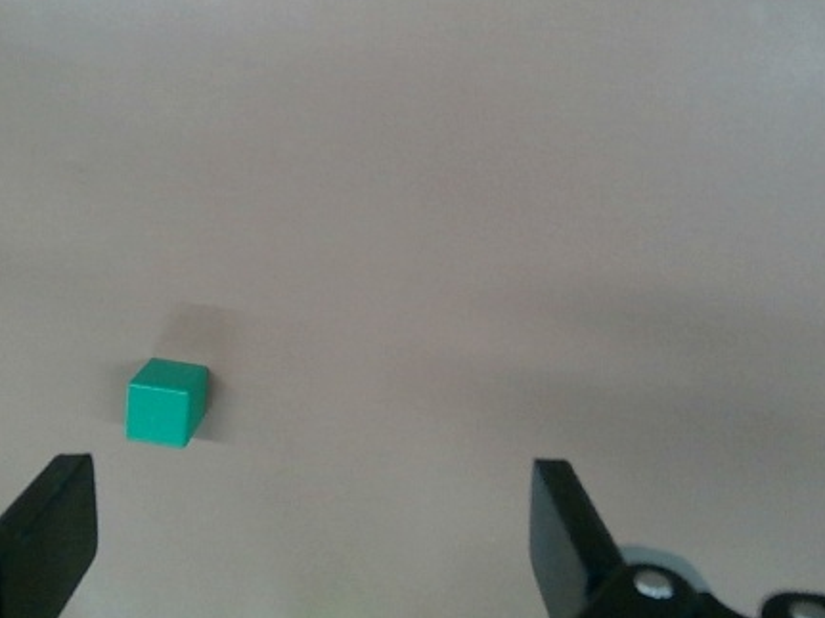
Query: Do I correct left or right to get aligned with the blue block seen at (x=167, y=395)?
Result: left
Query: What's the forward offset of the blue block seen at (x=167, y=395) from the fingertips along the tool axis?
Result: 15.5 in
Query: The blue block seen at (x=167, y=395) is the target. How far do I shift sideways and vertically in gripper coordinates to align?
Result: left by 5.6 in, down by 5.1 in
